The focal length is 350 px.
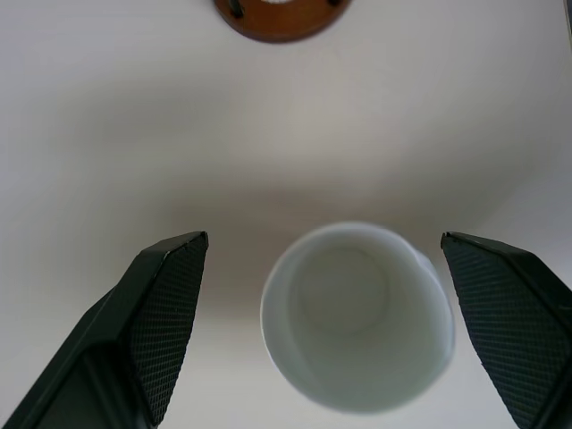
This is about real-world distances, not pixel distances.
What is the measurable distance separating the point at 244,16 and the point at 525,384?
0.219 metres

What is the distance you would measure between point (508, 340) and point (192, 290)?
74 millimetres

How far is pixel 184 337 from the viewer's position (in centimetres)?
8.5

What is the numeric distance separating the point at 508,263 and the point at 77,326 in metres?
0.085

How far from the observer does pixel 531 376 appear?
67 millimetres

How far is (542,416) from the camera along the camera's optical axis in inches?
2.54

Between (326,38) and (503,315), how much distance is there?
0.665 ft

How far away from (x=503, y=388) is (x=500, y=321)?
15mm

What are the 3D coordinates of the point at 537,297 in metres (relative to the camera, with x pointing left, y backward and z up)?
(-0.047, -0.065, -0.015)

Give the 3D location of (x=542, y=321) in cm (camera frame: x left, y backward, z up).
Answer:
(-4.7, -6.4, -1.9)

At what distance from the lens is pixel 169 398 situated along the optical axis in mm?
73

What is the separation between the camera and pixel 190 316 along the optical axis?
91 millimetres

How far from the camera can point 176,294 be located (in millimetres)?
78

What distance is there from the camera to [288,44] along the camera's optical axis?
0.742 ft

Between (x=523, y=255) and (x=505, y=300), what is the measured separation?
1.1 centimetres

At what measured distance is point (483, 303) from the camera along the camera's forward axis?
8.4cm

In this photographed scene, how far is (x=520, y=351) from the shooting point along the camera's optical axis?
0.229 ft

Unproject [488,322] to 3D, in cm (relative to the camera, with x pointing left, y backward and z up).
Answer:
(-4.7, -8.1, -2.5)
